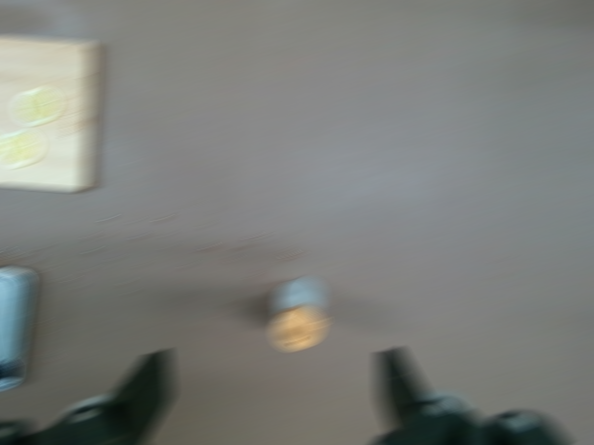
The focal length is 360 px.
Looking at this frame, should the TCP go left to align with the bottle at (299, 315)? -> no
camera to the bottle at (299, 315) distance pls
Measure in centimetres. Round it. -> 45 cm
